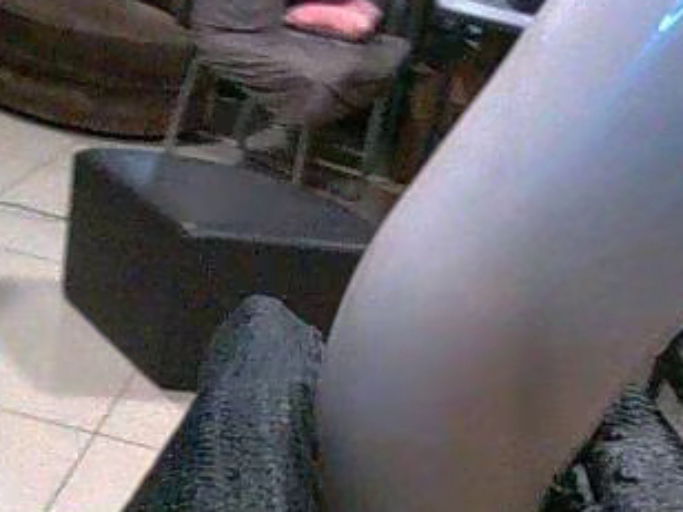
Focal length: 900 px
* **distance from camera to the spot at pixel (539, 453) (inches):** 2.6
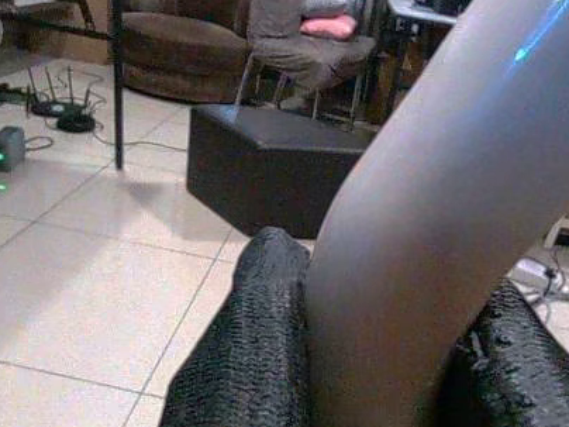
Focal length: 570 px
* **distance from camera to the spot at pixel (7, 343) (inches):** 42.9
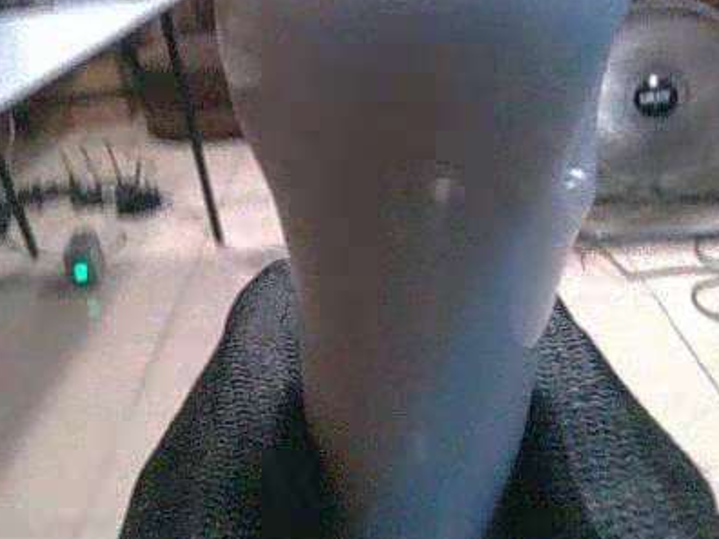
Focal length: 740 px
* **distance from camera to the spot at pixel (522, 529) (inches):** 2.5
